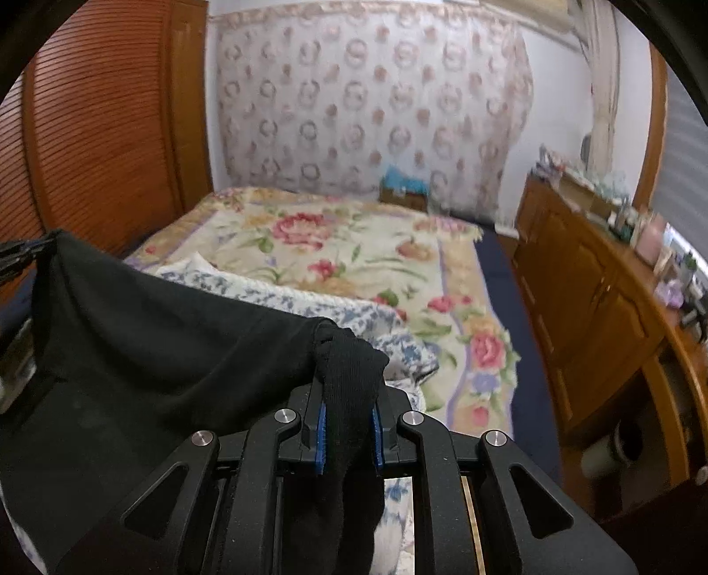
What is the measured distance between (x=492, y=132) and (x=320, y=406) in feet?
6.296

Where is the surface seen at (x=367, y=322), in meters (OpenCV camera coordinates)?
(0.047, 0.065, 0.603)

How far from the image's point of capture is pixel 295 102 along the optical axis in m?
1.541

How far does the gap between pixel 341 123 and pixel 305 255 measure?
1.237m

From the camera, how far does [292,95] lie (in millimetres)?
1507

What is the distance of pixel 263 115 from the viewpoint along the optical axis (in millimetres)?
1626

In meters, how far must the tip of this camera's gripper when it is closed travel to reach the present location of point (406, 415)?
0.058

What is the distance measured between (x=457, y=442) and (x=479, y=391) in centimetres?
56.4

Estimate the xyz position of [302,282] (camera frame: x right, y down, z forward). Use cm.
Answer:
(-12.9, -3.1, 79.7)

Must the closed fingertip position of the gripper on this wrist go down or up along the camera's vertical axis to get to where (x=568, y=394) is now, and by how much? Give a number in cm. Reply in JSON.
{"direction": "down", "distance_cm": 41.3}

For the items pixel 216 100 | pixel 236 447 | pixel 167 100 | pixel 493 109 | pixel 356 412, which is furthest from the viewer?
pixel 216 100

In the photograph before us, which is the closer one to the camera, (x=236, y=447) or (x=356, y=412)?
(x=236, y=447)

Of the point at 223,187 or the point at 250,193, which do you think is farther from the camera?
the point at 223,187

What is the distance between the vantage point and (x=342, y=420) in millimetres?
82

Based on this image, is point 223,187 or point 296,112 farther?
point 223,187

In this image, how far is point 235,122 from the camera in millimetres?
1678

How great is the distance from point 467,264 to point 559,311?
67.1 cm

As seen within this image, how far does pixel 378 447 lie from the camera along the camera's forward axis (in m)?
0.067

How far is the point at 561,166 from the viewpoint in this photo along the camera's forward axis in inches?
40.85

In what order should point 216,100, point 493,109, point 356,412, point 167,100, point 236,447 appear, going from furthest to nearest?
point 216,100, point 493,109, point 167,100, point 356,412, point 236,447

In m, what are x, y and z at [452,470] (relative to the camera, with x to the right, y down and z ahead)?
(0.024, 0.041, 0.050)

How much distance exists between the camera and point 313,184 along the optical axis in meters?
1.916

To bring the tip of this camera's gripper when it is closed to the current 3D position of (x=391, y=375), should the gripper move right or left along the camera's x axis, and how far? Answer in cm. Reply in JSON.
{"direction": "right", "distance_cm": 8.7}

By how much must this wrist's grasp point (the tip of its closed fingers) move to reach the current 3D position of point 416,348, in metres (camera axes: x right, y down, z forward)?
(0.146, 0.079, 0.427)

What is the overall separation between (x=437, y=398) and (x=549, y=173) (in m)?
1.619

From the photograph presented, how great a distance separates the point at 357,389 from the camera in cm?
8.8

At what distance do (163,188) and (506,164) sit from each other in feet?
6.754
